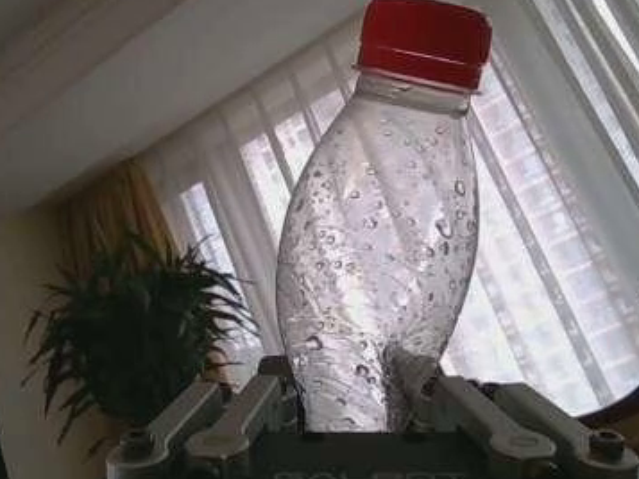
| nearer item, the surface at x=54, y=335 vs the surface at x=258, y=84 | the surface at x=54, y=335 |
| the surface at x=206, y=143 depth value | 303 cm |
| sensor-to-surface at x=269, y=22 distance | 239 cm |
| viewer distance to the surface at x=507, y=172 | 244 cm |
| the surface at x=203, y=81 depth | 260 cm |
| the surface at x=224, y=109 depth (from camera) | 299 cm |
